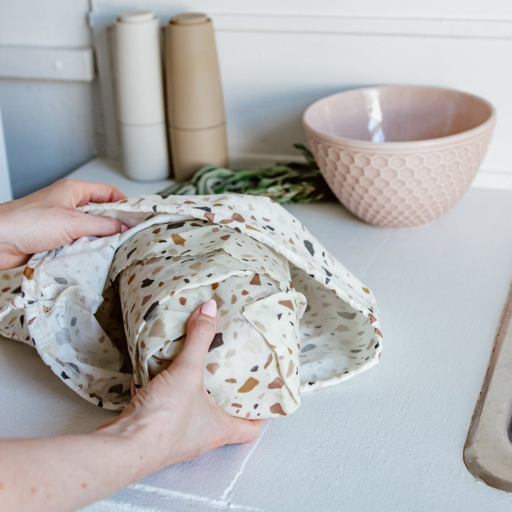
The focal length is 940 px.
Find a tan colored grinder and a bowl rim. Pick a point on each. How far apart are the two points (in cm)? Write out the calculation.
Tan colored grinder: pixel (194, 95), depth ≈ 120.8 cm
Bowl rim: pixel (405, 143), depth ≈ 102.1 cm
Offset in the image plane ≈ 25.4 cm
Depth offset = 120.8 - 102.1 = 18.7 cm
Straight-line distance = √(offset in the image plane² + depth offset²) = √(25.4² + 18.7²) = 31.5 cm
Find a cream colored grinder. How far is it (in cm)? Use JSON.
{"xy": [140, 95], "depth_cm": 123.1}
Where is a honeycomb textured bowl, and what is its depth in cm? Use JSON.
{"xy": [400, 150], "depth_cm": 102.4}
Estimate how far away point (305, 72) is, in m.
1.24
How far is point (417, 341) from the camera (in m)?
0.93
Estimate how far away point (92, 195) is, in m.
0.95
